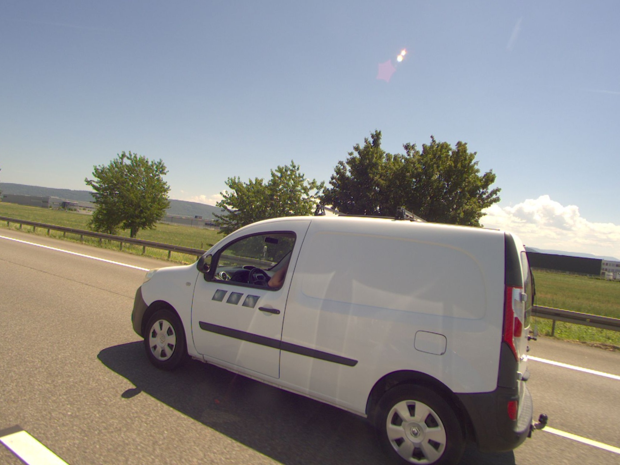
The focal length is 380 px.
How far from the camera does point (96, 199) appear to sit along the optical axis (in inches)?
1092

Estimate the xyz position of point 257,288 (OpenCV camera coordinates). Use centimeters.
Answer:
(-48, 49, 348)

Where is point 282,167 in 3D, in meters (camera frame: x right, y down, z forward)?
(-1.54, -3.47, 21.51)

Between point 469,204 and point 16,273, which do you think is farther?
point 469,204

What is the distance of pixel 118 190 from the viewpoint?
28123 mm

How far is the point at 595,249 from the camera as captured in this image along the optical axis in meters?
2.48

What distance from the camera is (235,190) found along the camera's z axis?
22.7 metres

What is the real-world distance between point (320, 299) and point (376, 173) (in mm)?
16297

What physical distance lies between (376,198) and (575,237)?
16.4 metres

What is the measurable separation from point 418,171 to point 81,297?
44.0 ft

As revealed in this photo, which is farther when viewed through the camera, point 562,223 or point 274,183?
point 274,183

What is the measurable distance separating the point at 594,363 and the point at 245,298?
758 cm

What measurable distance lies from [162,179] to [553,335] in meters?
32.0

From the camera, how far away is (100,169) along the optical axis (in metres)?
27.7

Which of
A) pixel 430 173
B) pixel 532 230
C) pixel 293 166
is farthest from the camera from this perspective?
pixel 293 166

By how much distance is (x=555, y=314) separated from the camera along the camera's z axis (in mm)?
2448

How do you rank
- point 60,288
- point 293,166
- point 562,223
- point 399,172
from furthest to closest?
point 293,166
point 399,172
point 60,288
point 562,223

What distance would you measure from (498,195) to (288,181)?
33.8 feet

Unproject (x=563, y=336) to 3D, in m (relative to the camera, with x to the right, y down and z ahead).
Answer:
(1.56, 0.62, 2.40)

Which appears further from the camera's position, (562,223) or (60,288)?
(60,288)

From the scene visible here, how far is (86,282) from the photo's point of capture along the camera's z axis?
8.98 metres

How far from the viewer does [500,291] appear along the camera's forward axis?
260 centimetres

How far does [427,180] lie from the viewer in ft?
52.9
